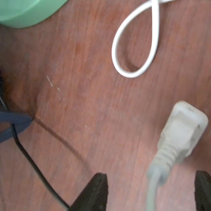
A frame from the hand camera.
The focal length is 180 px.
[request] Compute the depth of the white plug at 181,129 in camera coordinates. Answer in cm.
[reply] Estimated at 10.2 cm.
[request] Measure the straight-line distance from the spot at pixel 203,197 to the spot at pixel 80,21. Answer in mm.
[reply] It's about 155 mm.
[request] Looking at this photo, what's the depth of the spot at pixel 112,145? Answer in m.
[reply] Its depth is about 0.147 m.
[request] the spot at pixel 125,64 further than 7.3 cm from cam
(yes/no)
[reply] Yes.
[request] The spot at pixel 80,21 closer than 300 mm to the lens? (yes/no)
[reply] Yes.
